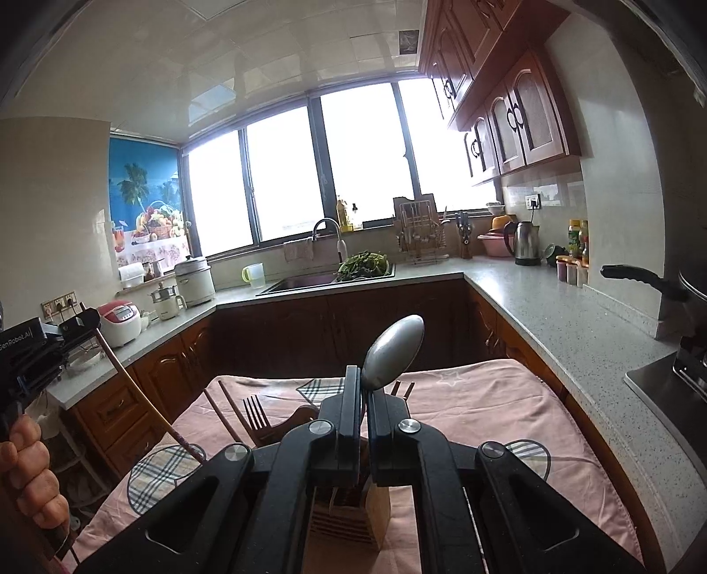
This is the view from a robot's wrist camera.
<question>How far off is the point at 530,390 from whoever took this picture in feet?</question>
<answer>1.4 ft.</answer>
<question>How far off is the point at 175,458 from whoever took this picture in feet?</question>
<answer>1.2 ft.</answer>
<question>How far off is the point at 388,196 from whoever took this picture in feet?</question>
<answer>6.3 ft.</answer>
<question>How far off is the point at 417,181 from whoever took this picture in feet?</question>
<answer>6.1 ft.</answer>
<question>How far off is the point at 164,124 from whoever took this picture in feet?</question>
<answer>4.7 ft.</answer>
